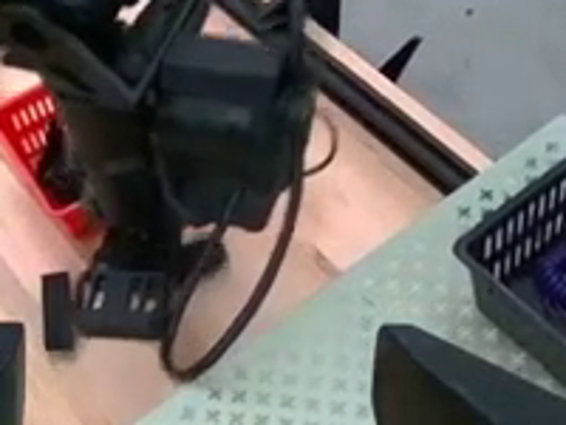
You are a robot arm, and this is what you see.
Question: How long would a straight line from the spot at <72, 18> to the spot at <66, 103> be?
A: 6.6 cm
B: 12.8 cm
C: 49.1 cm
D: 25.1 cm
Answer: A: 6.6 cm

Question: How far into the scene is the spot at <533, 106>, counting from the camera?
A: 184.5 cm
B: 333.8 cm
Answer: A: 184.5 cm

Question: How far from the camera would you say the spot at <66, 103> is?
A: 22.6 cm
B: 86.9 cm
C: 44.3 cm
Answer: C: 44.3 cm

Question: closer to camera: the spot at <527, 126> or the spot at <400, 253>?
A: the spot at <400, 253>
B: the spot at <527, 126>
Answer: A: the spot at <400, 253>

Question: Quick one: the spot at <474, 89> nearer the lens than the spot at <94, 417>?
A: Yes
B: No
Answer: B: No

